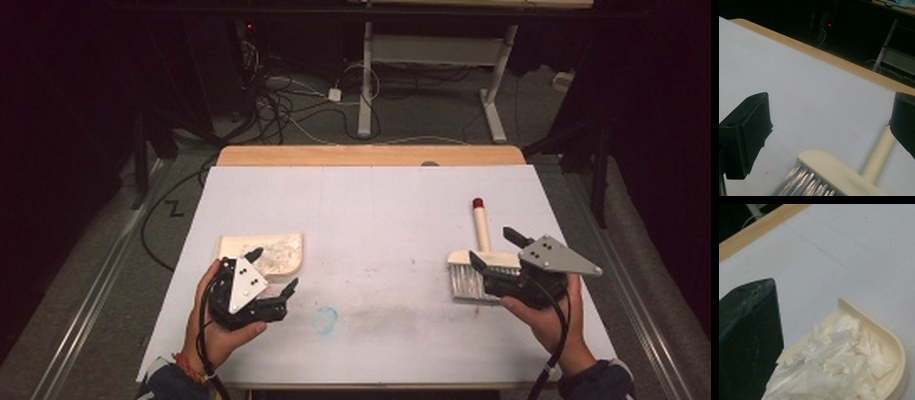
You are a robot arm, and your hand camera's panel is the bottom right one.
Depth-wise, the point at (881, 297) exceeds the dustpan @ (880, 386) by 6 centimetres.
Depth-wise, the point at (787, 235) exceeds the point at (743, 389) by 32 centimetres.
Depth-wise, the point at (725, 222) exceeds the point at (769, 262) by 138 centimetres.
